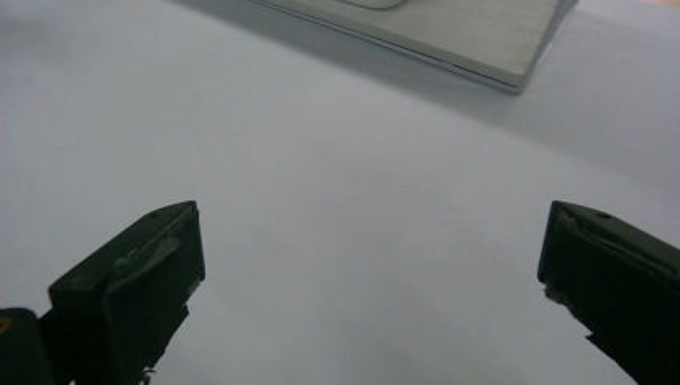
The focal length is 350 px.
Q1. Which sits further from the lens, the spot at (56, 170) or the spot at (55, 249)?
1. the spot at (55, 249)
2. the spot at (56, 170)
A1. 2

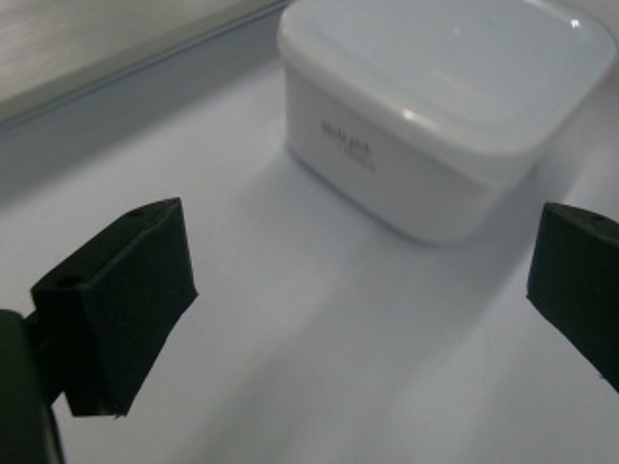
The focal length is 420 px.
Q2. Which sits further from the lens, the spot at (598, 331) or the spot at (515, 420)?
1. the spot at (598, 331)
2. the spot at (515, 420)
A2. 2

